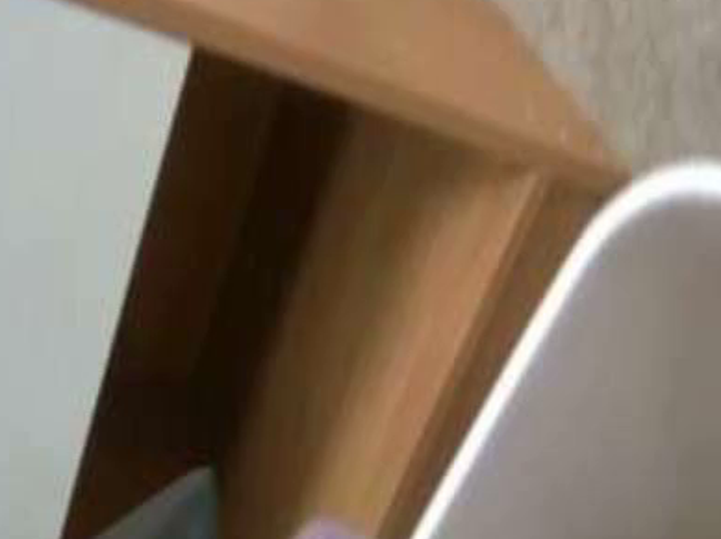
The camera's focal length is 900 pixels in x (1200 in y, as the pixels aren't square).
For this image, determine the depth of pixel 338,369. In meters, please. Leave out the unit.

0.682

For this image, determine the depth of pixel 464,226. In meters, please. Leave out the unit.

0.585

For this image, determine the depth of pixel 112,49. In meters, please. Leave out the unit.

0.402

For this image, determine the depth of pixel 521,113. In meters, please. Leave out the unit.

0.534

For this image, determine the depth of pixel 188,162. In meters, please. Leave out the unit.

0.797

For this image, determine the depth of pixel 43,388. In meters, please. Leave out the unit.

0.466

